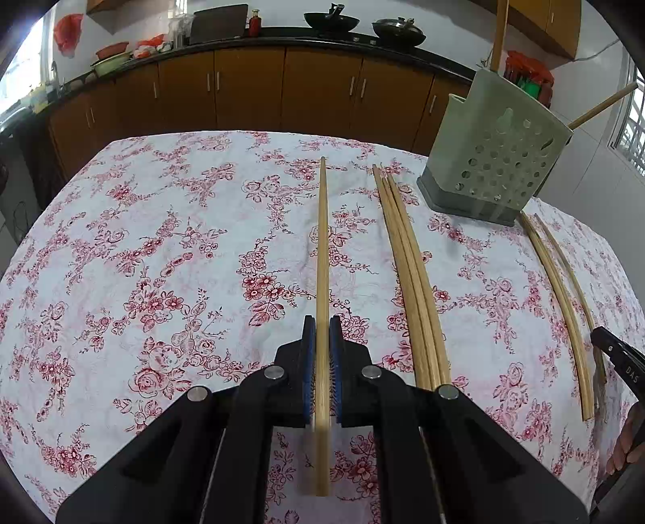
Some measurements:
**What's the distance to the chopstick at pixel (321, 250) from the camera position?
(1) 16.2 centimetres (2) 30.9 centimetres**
1

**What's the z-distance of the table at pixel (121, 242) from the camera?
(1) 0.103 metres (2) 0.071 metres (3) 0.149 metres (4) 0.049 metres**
3

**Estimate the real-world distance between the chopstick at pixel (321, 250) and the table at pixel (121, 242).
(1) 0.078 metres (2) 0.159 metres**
2

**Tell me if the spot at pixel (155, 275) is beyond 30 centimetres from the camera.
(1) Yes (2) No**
2

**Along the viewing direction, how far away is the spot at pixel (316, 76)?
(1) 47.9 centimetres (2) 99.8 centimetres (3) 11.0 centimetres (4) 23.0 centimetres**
2

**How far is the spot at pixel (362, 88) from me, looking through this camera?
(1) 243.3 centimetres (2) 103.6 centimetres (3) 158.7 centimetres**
2

